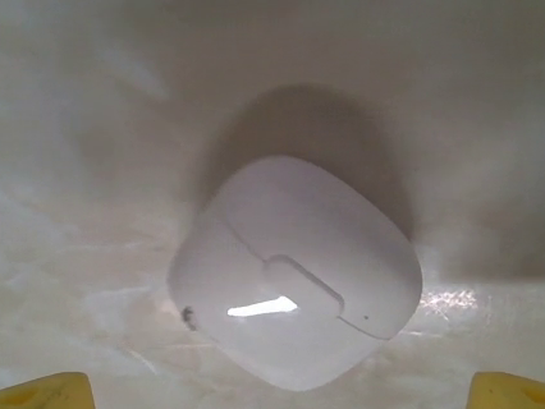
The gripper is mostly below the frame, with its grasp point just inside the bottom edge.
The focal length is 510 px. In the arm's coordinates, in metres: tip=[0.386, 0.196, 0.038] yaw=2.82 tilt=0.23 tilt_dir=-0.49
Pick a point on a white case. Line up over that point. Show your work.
White case: pixel (297, 272)
Where the gripper would land: (290, 366)
Gap right in the image ~ 0.001 m
Gap up in the image ~ 0.022 m
Image right, in the arm's axes = (cos(yaw), sin(yaw)) = (cos(2.82), sin(2.82)) = (-0.949, 0.316)
Image up, in the arm's axes = (-sin(yaw), cos(yaw)) = (-0.316, -0.949)
Move = gap right * image right + gap up * image up = 0.001 * (-0.949, 0.316) + 0.022 * (-0.316, -0.949) = (-0.008, -0.021) m
Goal = tip + move = (0.386, 0.196) + (-0.008, -0.021) = (0.378, 0.175) m
Distance to move = sqrt((-0.008)**2 + (-0.021)**2) = 0.022 m
Lined up before the move (within 0.02 m)? 0.022 >= 0.02, so no
